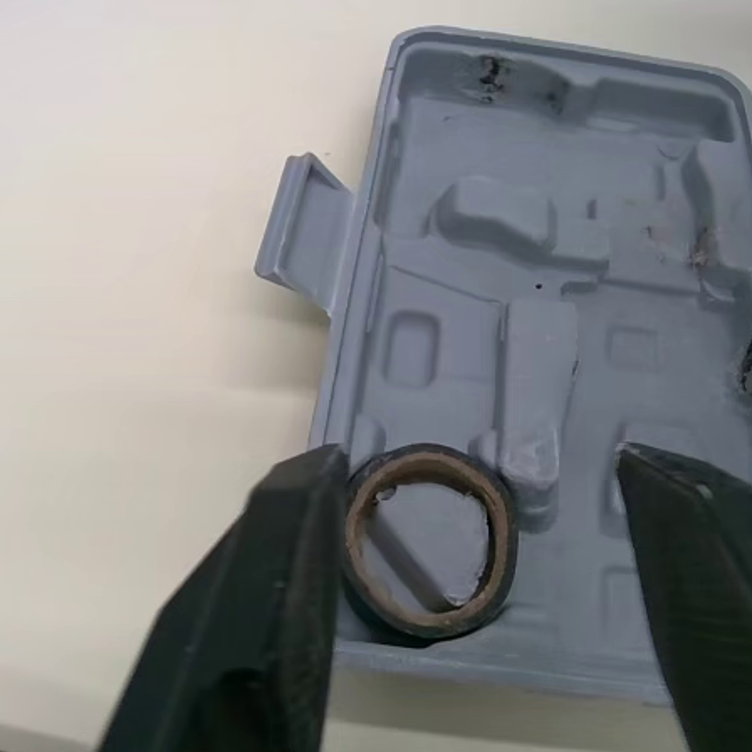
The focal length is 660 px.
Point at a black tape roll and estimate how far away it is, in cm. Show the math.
Position in the image: (442, 465)
Edge pixels: (422, 637), (440, 445)
Span in pixels = sqrt((440 - 422)^2 + (637 - 445)^2) = 193 px
True span ≈ 4.3 cm
Depth = focal length * true span / span in pixels = 660 * 4.3 / 193 = 14.7 cm
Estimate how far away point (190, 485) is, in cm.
16.2
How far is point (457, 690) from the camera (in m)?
0.14
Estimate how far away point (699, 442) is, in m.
0.17
